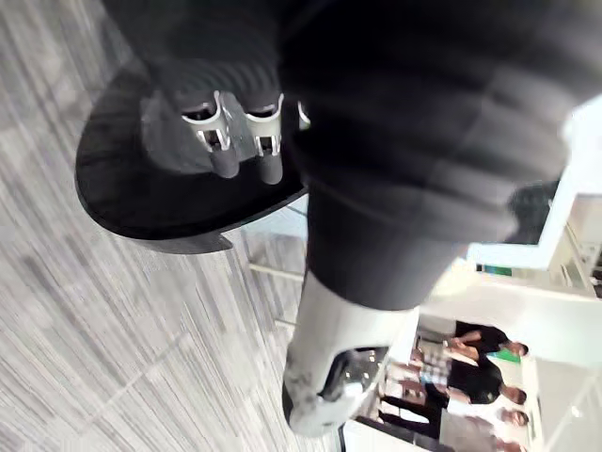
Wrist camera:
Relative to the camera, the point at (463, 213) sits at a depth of 6.0 cm.
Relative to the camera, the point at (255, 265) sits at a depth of 98.6 cm.
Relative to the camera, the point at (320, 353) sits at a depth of 9.6 cm.
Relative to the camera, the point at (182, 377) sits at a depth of 84.6 cm.
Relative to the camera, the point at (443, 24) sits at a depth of 4.2 cm.
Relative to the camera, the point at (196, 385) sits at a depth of 89.0 cm.
